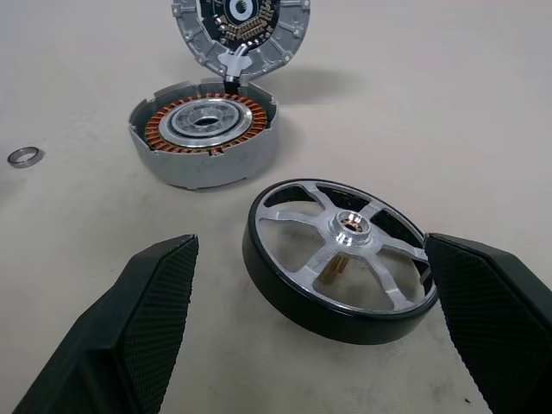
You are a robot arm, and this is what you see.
- Which is the far one, the spot at (x=404, y=341) or the housing at pixel (x=204, y=142)?
Options: the housing at pixel (x=204, y=142) | the spot at (x=404, y=341)
- the housing at pixel (x=204, y=142)
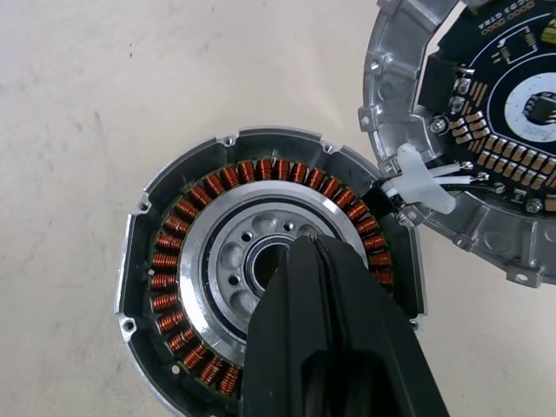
- Which is the far one, the spot at (x=287, y=112) or the circuit board at pixel (x=487, y=130)?
Options: the spot at (x=287, y=112) | the circuit board at pixel (x=487, y=130)
- the spot at (x=287, y=112)
